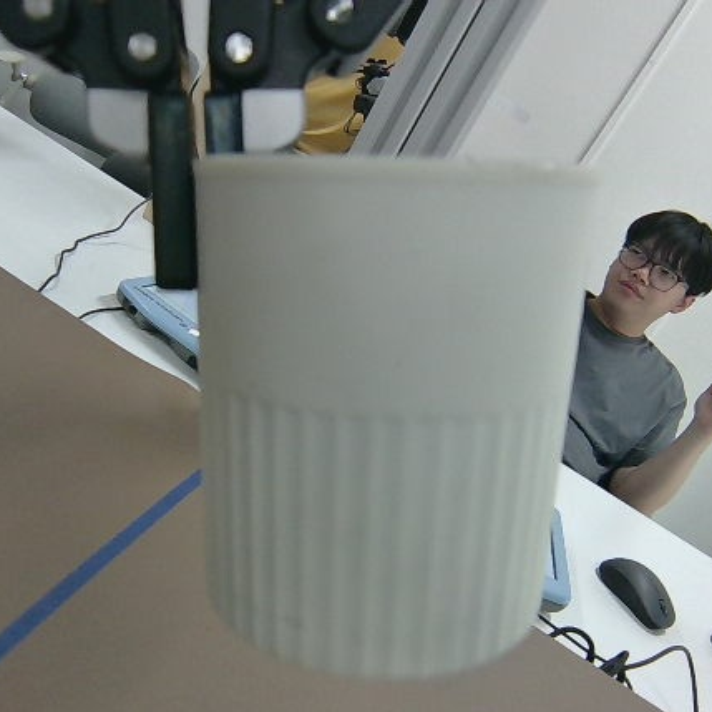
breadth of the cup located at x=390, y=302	8 cm
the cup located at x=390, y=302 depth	15 cm
